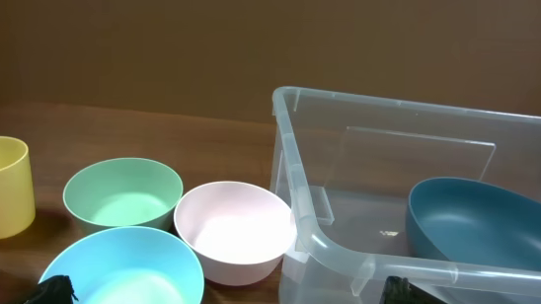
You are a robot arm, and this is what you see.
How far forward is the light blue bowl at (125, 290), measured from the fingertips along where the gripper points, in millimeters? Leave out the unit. 138
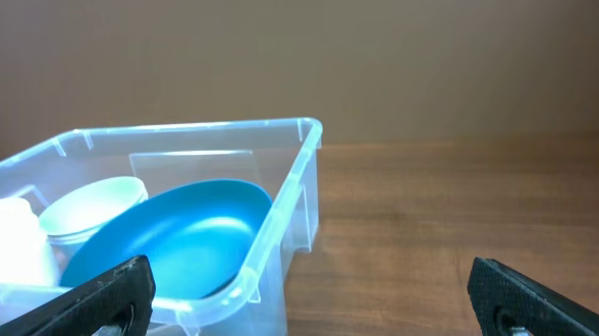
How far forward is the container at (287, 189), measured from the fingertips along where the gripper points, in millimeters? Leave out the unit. 138
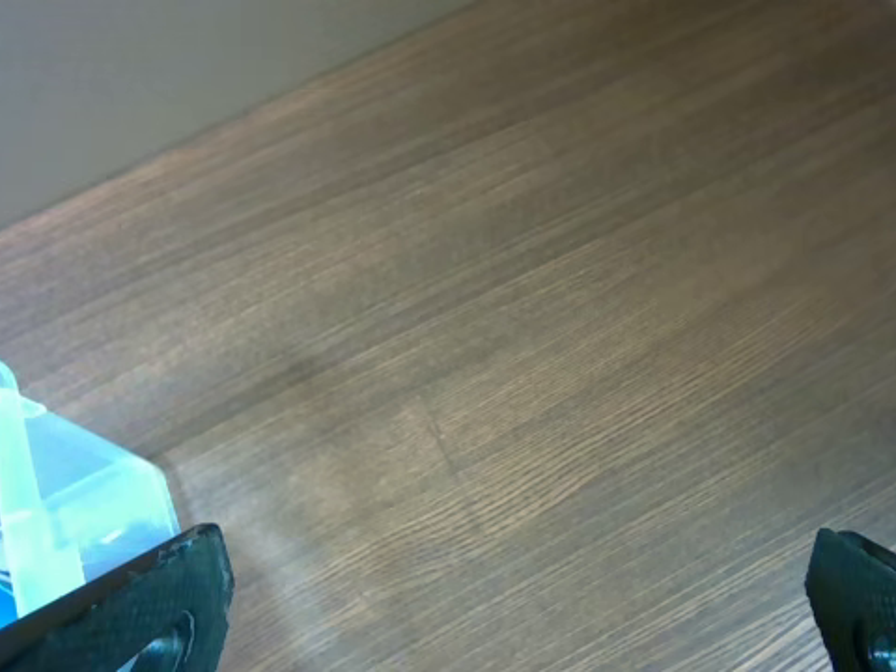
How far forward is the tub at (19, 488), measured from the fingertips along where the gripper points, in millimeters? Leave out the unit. 114
